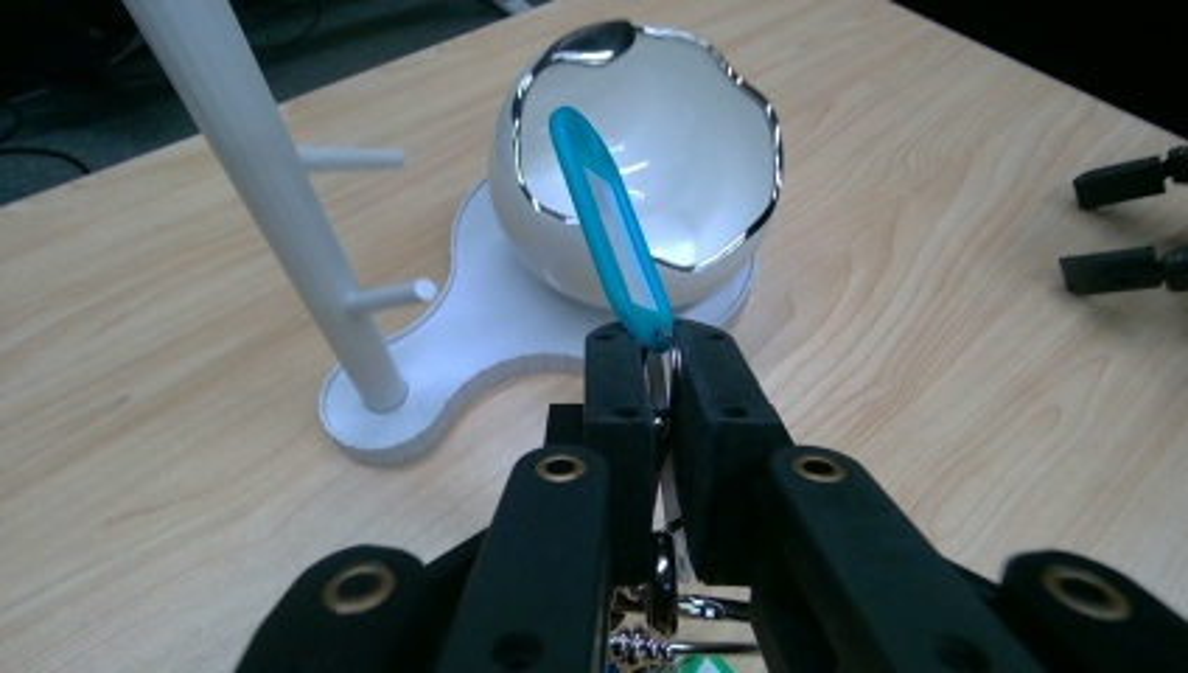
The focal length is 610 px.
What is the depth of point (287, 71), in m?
1.526
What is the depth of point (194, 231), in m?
0.350
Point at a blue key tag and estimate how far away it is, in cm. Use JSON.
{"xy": [640, 315], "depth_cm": 11.3}
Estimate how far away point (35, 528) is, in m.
0.251
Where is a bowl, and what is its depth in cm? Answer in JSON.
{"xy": [687, 124], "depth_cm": 32.4}
